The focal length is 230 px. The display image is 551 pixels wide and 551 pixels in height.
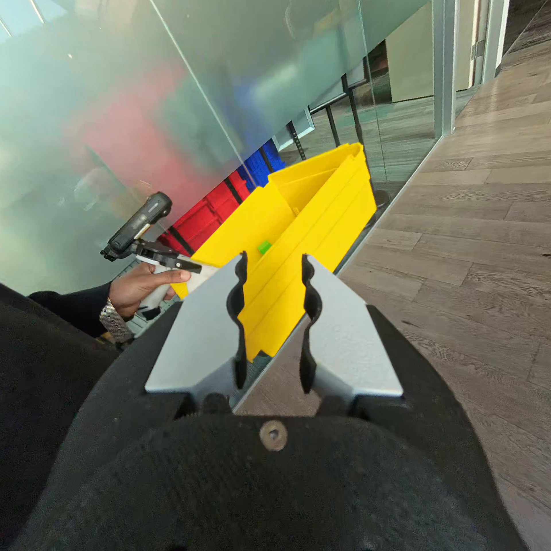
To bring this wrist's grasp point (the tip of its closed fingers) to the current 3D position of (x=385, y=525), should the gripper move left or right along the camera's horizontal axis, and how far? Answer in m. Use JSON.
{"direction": "right", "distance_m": 0.019}

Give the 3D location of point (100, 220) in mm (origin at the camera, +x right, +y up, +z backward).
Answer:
(-518, 163, -682)

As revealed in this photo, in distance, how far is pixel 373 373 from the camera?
0.219ft

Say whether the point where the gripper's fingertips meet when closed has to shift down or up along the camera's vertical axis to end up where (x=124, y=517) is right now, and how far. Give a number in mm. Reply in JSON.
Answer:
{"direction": "down", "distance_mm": 56}

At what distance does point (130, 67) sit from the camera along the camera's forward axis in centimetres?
63.4

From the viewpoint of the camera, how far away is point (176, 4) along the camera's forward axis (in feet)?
2.158

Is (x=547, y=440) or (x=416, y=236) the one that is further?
(x=416, y=236)

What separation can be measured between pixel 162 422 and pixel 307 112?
1547 millimetres

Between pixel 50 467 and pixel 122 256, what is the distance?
0.262 m

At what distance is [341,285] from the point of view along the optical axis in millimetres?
103

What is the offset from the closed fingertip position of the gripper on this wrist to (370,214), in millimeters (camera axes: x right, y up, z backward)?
(138, 74, -182)

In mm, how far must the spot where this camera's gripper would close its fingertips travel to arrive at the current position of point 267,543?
129

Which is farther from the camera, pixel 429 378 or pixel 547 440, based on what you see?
pixel 547 440

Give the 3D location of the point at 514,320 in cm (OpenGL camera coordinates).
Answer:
(98.0, -18.3, -94.7)

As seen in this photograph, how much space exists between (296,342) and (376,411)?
1337 mm

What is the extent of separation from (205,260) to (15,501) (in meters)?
0.310

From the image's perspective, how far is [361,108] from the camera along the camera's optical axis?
10.414 ft

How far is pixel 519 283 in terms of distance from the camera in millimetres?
1025

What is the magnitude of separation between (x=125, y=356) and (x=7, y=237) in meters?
0.805

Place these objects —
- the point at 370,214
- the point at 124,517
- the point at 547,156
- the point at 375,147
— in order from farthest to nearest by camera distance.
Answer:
the point at 375,147
the point at 547,156
the point at 370,214
the point at 124,517

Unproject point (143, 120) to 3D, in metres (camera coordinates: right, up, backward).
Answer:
(-0.392, 0.459, -0.684)

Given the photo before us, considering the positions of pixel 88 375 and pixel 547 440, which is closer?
pixel 88 375

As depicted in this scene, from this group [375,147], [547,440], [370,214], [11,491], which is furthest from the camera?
[375,147]

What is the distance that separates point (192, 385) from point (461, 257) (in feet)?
5.093

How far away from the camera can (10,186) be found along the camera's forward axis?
554 mm

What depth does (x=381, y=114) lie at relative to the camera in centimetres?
304.1

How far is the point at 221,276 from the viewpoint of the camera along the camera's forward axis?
0.355 feet
